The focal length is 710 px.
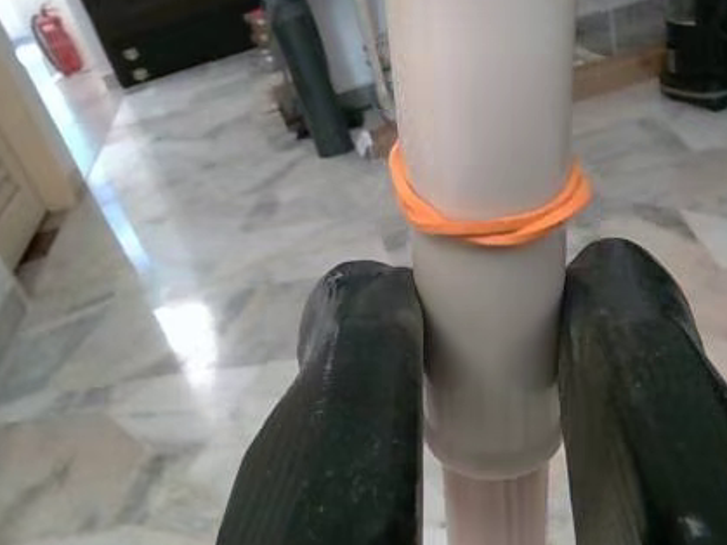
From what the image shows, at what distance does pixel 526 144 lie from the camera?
0.073m

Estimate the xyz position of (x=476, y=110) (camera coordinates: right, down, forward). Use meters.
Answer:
(0.012, -0.017, 0.071)

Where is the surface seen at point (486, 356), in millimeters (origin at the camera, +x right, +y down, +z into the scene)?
(16, 11, 89)

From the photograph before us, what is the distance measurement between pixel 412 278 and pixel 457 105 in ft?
0.092

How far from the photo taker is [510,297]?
0.271ft

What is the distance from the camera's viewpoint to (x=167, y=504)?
1232mm

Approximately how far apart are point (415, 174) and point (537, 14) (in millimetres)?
22

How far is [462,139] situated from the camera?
0.239 ft

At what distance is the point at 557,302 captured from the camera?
88 millimetres

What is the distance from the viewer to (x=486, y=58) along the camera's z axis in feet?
0.224

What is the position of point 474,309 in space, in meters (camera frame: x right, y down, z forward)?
(0.013, 0.005, 0.084)

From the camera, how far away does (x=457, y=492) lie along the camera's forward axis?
0.113 metres

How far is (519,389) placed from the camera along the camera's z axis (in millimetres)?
93

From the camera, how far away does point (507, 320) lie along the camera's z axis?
8.5cm
